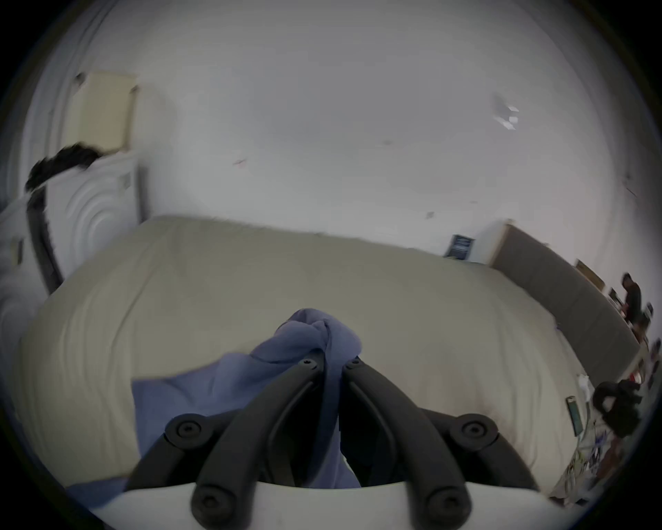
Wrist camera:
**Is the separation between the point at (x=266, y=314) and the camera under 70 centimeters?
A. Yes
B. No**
A

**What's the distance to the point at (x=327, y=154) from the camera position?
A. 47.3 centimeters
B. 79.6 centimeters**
B

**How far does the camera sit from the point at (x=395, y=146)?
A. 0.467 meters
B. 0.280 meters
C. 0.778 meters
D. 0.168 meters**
C

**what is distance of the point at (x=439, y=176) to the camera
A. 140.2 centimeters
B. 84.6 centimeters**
B

